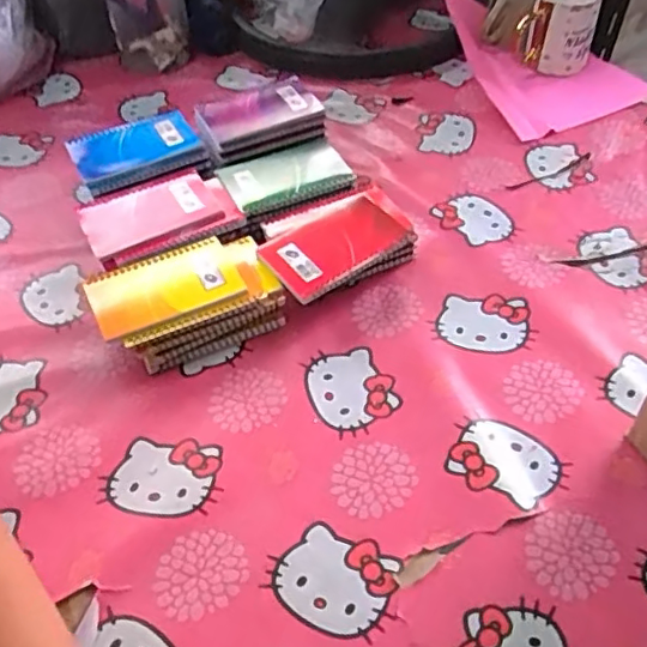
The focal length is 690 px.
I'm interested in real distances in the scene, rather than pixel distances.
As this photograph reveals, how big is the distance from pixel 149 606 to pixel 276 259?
326mm

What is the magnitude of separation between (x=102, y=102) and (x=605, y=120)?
25.38 inches

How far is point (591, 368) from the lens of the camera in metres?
0.602

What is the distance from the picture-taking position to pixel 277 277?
2.107 ft

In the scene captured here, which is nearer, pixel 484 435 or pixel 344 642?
pixel 344 642

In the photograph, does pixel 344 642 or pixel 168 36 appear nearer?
pixel 344 642

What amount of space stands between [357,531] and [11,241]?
19.37 inches

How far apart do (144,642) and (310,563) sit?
0.125m

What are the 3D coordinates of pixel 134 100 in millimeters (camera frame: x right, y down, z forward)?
(-249, -294, 907)

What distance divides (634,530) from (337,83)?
0.657m

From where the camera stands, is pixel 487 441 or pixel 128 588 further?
pixel 487 441

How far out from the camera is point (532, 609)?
474mm

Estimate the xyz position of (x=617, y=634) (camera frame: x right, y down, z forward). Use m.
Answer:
(0.196, 0.208, 0.460)

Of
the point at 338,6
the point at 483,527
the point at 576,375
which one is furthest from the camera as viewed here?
the point at 338,6

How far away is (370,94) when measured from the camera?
895mm

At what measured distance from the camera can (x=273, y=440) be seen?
0.572 m

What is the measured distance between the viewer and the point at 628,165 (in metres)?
0.788

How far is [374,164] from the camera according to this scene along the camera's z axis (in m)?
0.802

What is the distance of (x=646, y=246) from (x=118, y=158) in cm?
56.8

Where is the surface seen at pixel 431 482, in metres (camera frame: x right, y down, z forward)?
(0.085, 0.125, 0.542)

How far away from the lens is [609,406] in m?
0.582

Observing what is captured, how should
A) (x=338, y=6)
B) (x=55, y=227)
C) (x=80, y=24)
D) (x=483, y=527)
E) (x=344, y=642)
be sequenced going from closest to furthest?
(x=344, y=642) < (x=483, y=527) < (x=55, y=227) < (x=80, y=24) < (x=338, y=6)

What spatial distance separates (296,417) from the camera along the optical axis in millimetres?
586
